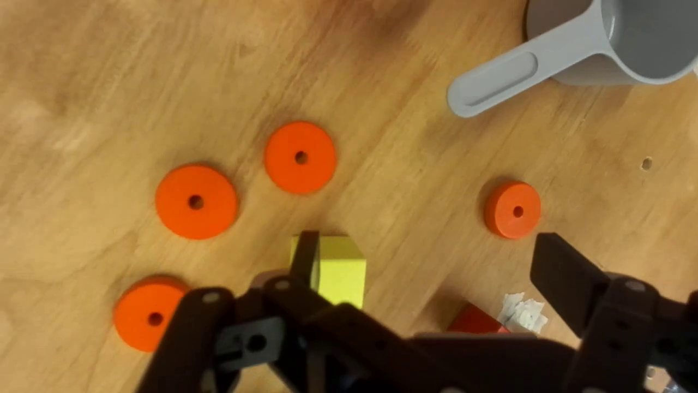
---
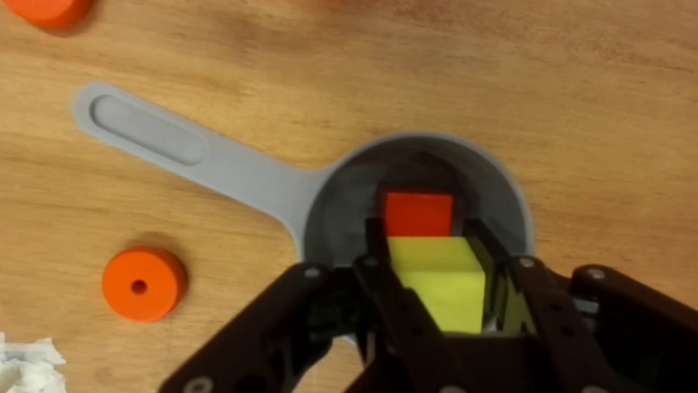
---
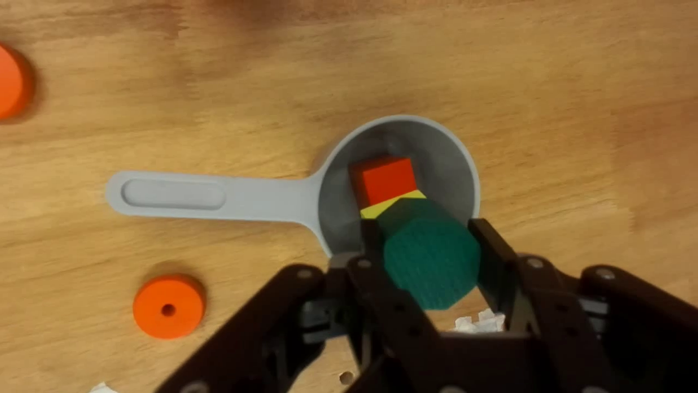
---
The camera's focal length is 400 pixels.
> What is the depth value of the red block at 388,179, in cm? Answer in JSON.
{"answer_cm": 21.4}
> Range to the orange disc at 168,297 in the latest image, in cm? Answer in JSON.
{"answer_cm": 21.9}
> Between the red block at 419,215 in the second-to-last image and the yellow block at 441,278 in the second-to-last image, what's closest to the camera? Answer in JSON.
{"answer": "yellow block"}
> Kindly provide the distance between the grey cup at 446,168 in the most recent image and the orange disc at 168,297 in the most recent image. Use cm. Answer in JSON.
{"answer_cm": 16.7}
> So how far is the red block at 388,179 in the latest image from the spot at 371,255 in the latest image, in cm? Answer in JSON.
{"answer_cm": 8.7}
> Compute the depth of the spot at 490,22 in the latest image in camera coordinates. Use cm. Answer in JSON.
{"answer_cm": 25.2}
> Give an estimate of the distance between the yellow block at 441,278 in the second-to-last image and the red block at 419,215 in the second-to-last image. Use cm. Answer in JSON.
{"answer_cm": 3.6}
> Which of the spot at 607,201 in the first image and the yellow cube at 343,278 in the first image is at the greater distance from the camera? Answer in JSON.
{"answer": "spot at 607,201 in the first image"}
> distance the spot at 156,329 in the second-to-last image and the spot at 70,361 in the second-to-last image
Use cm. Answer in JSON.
{"answer_cm": 4.7}
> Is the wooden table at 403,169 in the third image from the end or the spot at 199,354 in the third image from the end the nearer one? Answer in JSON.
{"answer": "spot at 199,354 in the third image from the end"}
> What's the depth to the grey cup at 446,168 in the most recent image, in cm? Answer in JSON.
{"answer_cm": 21.6}
